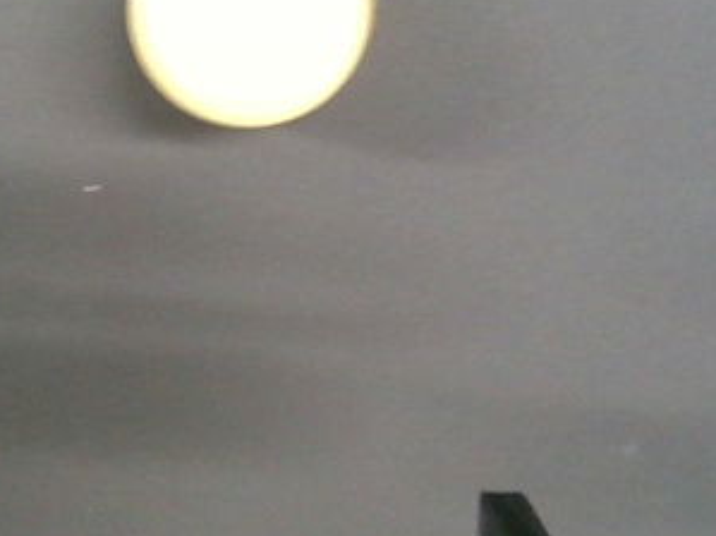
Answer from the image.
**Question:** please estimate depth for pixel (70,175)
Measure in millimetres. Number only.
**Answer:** 313

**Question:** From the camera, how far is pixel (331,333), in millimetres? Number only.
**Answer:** 338

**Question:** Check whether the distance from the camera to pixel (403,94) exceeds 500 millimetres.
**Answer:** no

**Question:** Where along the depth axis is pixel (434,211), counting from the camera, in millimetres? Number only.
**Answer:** 329

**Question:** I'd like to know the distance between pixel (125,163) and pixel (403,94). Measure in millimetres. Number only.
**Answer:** 98

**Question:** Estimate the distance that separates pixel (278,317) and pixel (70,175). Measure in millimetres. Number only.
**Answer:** 89

